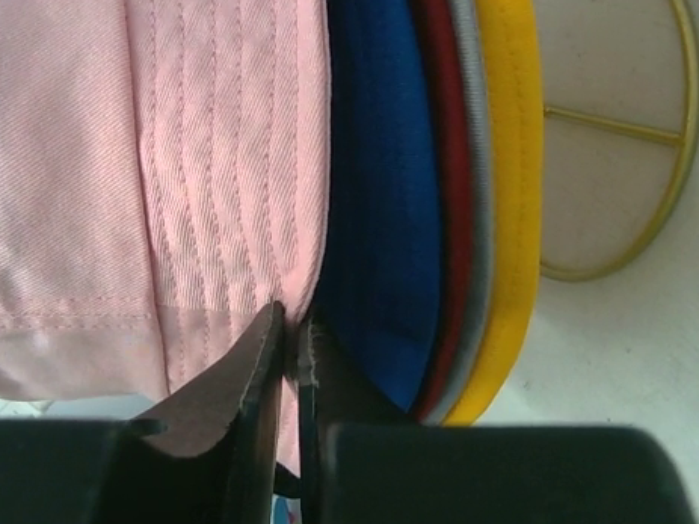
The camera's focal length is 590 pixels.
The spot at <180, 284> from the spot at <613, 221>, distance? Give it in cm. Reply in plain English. That's roughly 17.1 centimeters.
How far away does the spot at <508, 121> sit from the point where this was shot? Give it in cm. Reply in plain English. Roughly 12.2 centimeters from the viewpoint.
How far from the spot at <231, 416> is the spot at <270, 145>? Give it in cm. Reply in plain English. 6.4 centimeters or so.
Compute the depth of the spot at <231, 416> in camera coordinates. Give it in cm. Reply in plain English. It's about 7.9 centimeters away.
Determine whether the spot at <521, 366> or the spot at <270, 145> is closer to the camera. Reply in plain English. The nearer one is the spot at <270, 145>.
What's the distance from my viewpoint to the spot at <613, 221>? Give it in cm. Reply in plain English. Around 23.5 centimeters.
